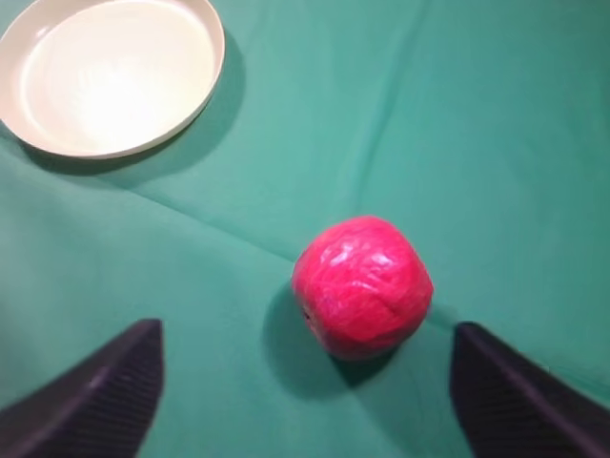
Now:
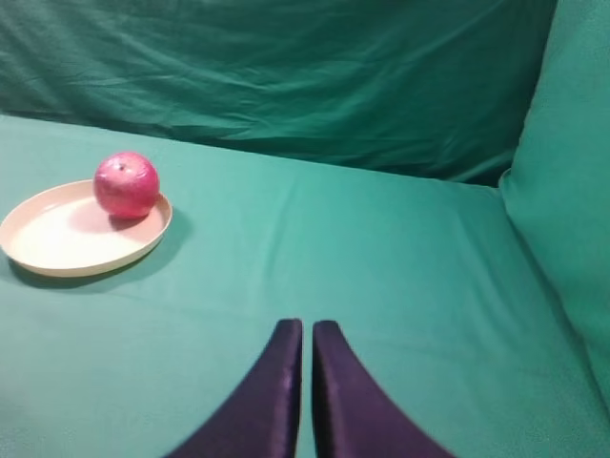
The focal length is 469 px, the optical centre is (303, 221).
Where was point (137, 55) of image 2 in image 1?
out of view
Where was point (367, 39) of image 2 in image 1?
out of view
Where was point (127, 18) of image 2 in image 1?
out of view
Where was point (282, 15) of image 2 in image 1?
out of view
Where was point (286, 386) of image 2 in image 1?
on the gripper
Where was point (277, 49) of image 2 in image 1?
out of view
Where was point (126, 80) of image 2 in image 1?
out of view
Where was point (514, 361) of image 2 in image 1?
out of view
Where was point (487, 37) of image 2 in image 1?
out of view
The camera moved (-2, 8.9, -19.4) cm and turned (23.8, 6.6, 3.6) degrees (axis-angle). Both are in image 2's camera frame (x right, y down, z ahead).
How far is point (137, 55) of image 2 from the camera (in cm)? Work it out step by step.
Same point in image 1: out of view, so can't triangulate
Depth ≈ 68.0 cm
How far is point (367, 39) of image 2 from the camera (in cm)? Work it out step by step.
Same point in image 1: out of view, so can't triangulate
Depth ≈ 62.1 cm
